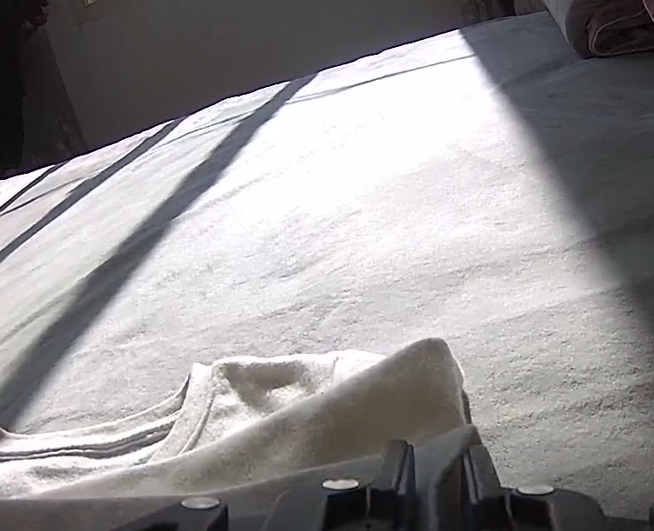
Does the gap between the lens and the spot at x=480, y=60 exceed 60 centimeters? Answer yes or no. -> Yes.
Please determine how far apart the spot at x=337, y=34 and the spot at x=515, y=471 are. Use a full sentence. -> The direct distance between the spot at x=337, y=34 and the spot at x=515, y=471 works out to 228.4 centimeters.
Where along the depth axis is the spot at x=618, y=391, counting from the camera? Use a full sentence. -> The spot at x=618, y=391 sits 19.1 centimeters from the camera.
Of the spot at x=565, y=16 and the spot at x=337, y=34, which is a longer way from the camera? Use a full sentence. -> Seen from the camera, of the spot at x=565, y=16 and the spot at x=337, y=34 the further one is the spot at x=337, y=34.
Which one is deeper in the image, the spot at x=515, y=471 or the spot at x=383, y=206? Use a full sentence. -> Of the spot at x=383, y=206 and the spot at x=515, y=471, the one sitting further away is the spot at x=383, y=206.
Distance from camera to the spot at x=648, y=82: does it exceed 25 centimeters? Answer yes or no. -> Yes.
